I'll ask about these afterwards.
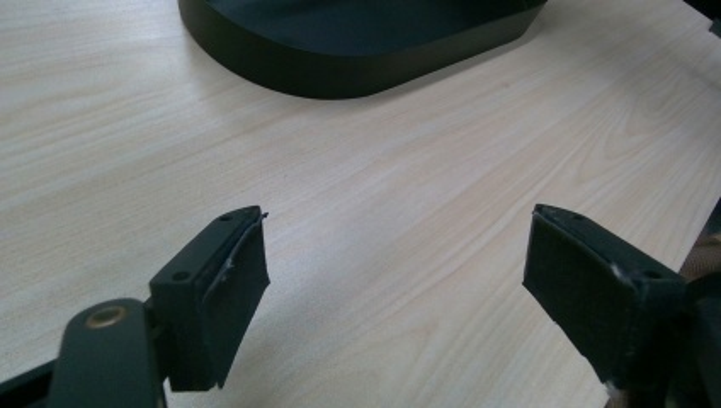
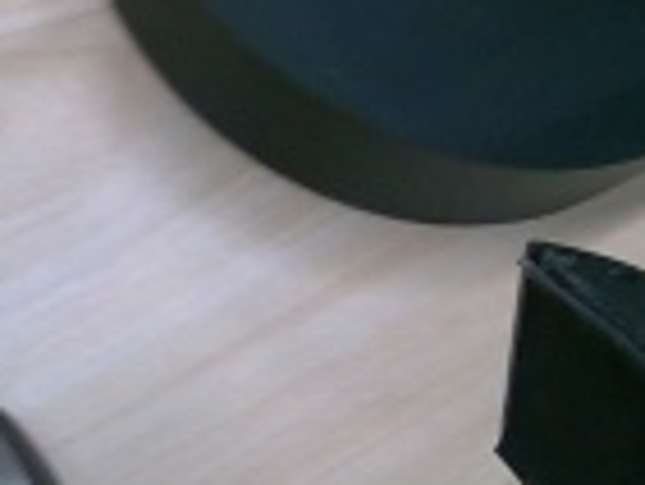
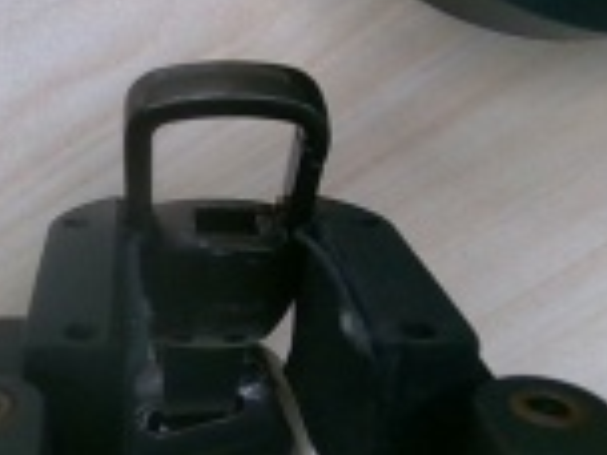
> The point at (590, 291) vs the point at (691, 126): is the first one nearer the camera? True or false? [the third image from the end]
True
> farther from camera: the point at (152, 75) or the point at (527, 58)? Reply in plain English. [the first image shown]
The point at (527, 58), I'd say.
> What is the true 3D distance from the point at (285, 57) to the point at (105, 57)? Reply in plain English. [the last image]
40 millimetres
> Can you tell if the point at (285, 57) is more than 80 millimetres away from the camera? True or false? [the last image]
True
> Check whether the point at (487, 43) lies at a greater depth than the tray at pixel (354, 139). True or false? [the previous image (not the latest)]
True
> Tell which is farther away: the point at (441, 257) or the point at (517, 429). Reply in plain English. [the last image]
The point at (441, 257), it's more distant.
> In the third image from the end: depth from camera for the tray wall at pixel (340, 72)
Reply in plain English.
The camera is 186 millimetres from the tray wall at pixel (340, 72).
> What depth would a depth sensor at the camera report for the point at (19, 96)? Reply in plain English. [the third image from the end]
Close to 154 millimetres.
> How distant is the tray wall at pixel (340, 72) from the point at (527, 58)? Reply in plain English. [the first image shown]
About 174 millimetres.
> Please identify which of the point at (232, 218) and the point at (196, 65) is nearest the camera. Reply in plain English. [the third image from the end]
The point at (232, 218) sits closer.
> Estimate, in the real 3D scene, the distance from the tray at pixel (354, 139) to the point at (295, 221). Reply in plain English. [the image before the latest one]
Just about 24 millimetres.
